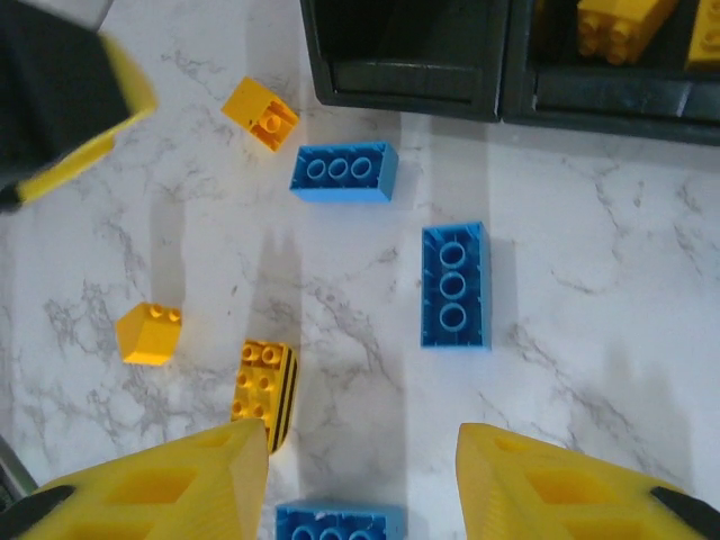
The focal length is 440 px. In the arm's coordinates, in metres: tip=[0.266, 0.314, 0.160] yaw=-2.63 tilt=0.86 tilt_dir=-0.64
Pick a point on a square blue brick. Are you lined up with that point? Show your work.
Square blue brick: pixel (304, 520)
Spot straight below the gripper: (490, 435)
Offset right in the image ≈ -0.094 m
Offset up in the image ≈ -0.043 m
Image right, in the arm's axes = (cos(yaw), sin(yaw)) = (cos(-2.63), sin(-2.63)) = (-0.872, -0.490)
Image up, in the arm's axes = (-sin(yaw), cos(yaw)) = (0.490, -0.872)
Move = offset right × image right + offset up × image up = -0.094 × (-0.872, -0.490) + (-0.043) × (0.490, -0.872) = (0.061, 0.084) m
New position = tip + move = (0.266, 0.314) + (0.061, 0.084) = (0.327, 0.398) m
Length of the move = √(0.061² + 0.084²) = 0.104 m
Lined up (within 0.02 m)? 0.104 ≥ 0.02, so no
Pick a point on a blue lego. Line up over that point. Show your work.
Blue lego: pixel (333, 173)
Spot straight below the gripper: (490, 435)
Offset right in the image ≈ -0.077 m
Offset up in the image ≈ 0.152 m
Image right, in the arm's axes = (cos(yaw), sin(yaw)) = (cos(-2.63), sin(-2.63)) = (-0.872, -0.490)
Image up, in the arm's axes = (-sin(yaw), cos(yaw)) = (0.490, -0.872)
Move = offset right × image right + offset up × image up = -0.077 × (-0.872, -0.490) + 0.152 × (0.490, -0.872) = (0.142, -0.095) m
New position = tip + move = (0.266, 0.314) + (0.142, -0.095) = (0.408, 0.219) m
Length of the move = √(0.142² + (-0.095)²) = 0.171 m
Lined up before moving (within 0.02 m)? 0.171 ≥ 0.02, so no
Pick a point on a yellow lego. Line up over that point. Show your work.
Yellow lego: pixel (253, 106)
Spot straight below the gripper: (490, 435)
Offset right in the image ≈ -0.135 m
Offset up in the image ≈ 0.213 m
Image right, in the arm's axes = (cos(yaw), sin(yaw)) = (cos(-2.63), sin(-2.63)) = (-0.872, -0.490)
Image up, in the arm's axes = (-sin(yaw), cos(yaw)) = (0.490, -0.872)
Move = offset right × image right + offset up × image up = -0.135 × (-0.872, -0.490) + 0.213 × (0.490, -0.872) = (0.222, -0.120) m
New position = tip + move = (0.266, 0.314) + (0.222, -0.120) = (0.488, 0.194) m
Length of the move = √(0.222² + (-0.120)²) = 0.252 m
Lined up before moving (within 0.02 m)? 0.252 ≥ 0.02, so no
